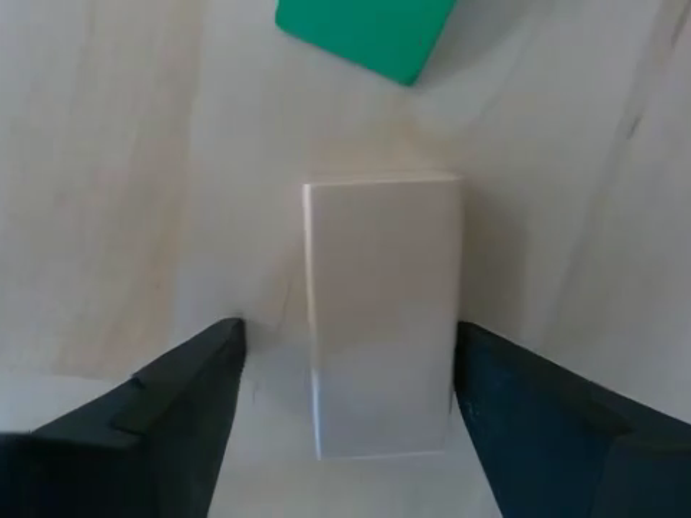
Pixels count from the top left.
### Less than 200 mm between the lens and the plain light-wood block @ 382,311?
yep

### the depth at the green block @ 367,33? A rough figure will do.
Somewhere near 9 cm.

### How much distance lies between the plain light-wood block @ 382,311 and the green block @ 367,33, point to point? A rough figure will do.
About 5 cm.

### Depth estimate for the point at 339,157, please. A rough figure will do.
10 cm or so.

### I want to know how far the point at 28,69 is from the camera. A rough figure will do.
The depth is 9 cm.

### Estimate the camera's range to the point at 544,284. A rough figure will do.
Roughly 12 cm.

